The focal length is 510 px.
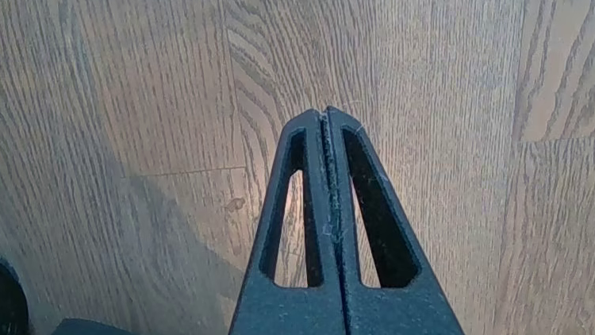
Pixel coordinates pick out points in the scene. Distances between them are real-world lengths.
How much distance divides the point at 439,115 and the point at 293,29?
154 mm

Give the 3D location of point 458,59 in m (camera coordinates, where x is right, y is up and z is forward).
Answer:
(0.140, 0.095, 0.447)

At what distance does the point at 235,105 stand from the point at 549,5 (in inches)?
11.11

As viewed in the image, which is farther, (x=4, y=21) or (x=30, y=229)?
(x=30, y=229)

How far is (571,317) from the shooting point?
0.57 meters

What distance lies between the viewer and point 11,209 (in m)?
0.51

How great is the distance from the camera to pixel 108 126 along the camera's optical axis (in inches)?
18.47

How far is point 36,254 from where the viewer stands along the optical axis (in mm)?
530

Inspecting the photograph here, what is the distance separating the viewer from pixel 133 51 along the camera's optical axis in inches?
17.31

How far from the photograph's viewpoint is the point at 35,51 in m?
0.44

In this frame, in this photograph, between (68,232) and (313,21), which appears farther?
(68,232)

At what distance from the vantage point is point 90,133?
472 millimetres

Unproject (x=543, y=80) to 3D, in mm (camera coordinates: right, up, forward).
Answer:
(217, 78, 457)

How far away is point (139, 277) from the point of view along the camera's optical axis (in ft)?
1.78

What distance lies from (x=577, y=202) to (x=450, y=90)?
181 millimetres

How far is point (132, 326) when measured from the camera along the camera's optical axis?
1.878 feet

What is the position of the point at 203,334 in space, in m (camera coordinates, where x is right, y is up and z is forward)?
(-0.107, -0.188, 0.579)

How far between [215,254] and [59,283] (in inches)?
6.88

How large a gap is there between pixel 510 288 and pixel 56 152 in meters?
0.48

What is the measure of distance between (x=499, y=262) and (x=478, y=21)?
25.1 centimetres

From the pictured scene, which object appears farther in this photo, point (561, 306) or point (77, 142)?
point (561, 306)
